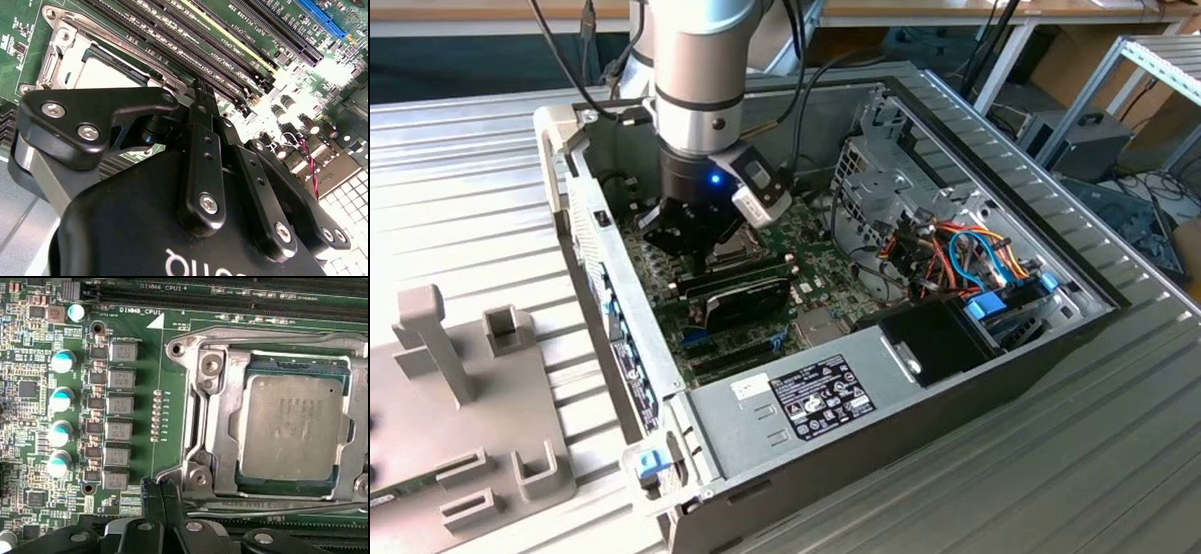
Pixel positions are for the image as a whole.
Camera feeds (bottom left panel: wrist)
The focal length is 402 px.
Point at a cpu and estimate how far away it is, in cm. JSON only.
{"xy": [292, 429], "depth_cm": 16.2}
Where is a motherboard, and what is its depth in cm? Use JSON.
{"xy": [19, 367], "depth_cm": 16.3}
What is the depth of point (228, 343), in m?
0.16
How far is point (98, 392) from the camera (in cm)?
16.5
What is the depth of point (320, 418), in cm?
16.2
